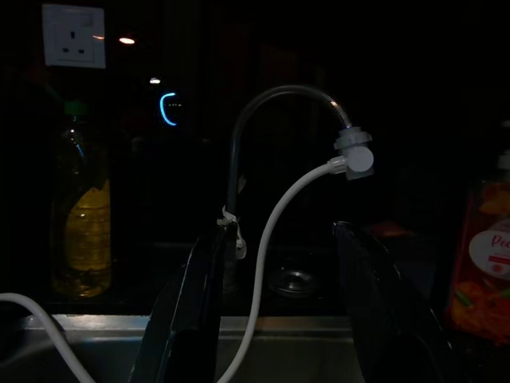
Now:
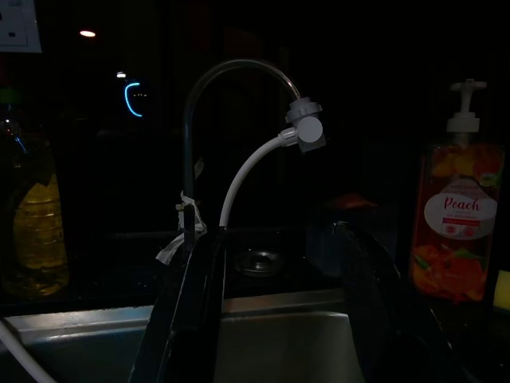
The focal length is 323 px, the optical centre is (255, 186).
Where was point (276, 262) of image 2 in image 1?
[310, 283]
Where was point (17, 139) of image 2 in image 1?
[78, 147]
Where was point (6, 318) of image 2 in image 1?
[54, 316]
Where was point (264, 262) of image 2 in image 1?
[297, 282]
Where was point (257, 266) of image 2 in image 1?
[291, 286]
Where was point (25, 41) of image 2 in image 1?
[92, 58]
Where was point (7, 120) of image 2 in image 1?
[72, 130]
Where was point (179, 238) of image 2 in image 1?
hidden
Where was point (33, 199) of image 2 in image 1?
[85, 204]
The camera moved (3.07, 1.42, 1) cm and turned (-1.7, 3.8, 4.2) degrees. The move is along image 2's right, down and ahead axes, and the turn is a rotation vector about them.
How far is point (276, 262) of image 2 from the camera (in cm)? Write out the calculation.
In image 1: (310, 283)
Lens distortion: small
Corrected for the turn = (310, 283) rotated by (1.7, -3.8, -4.2) degrees = (294, 268)
Disparity in x = 294 - 276 = 18 px
Pixels from centre = 294 - 255 = 39 px
Depth = (focal length · move right - pixels from centre · move ahead) / disparity = (323 · 3.07 - 39 · 1) / 18 = (991.61 - 39) / 18 = 952.61 / 18 = 52.9 cm
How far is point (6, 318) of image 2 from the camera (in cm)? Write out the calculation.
In image 1: (54, 316)
Lens distortion: small
Corrected for the turn = (54, 316) rotated by (1.7, -3.8, -4.2) degrees = (36, 326)
Disparity in x = 36 - 6 = 30 px
Pixels from centre = 36 - 255 = -219 px
Depth = (focal length · move right - pixels from centre · move ahead) / disparity = (323 · 3.07 - (-219) · 1) / 30 = (991.61 - (-219)) / 30 = 1210.61 / 30 = 40.4 cm
